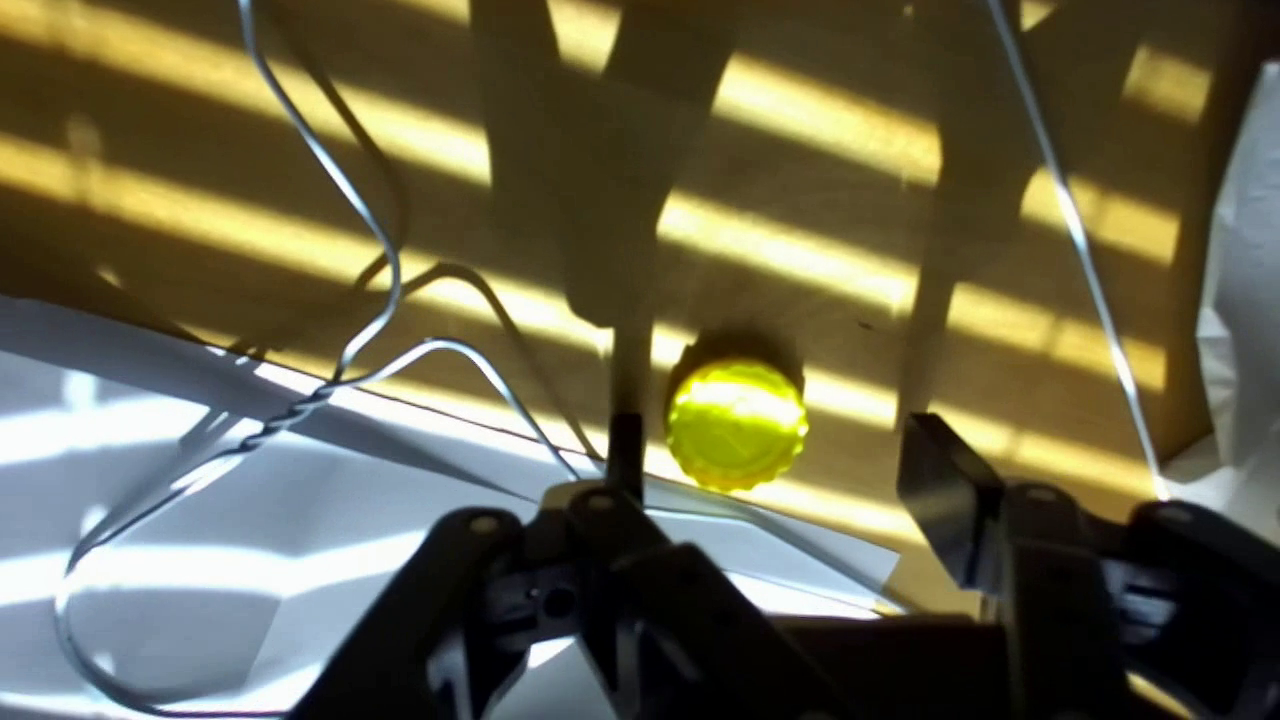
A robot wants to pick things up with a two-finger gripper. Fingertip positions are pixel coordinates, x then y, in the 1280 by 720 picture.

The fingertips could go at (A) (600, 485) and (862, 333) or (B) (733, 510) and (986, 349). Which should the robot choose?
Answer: A

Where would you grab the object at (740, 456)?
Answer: [[629, 537], [843, 284]]

